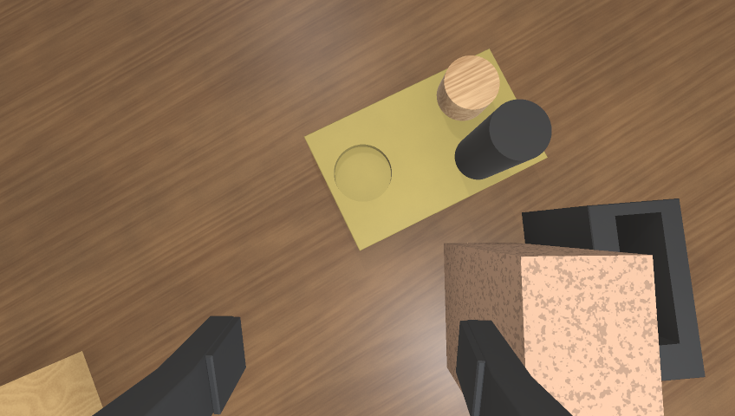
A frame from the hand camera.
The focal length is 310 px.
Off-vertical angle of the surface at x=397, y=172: 90°
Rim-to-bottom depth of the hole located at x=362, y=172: 6 millimeters
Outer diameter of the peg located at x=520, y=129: 33 millimeters
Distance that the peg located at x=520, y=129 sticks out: 63 millimeters
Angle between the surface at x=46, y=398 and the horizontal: 90°
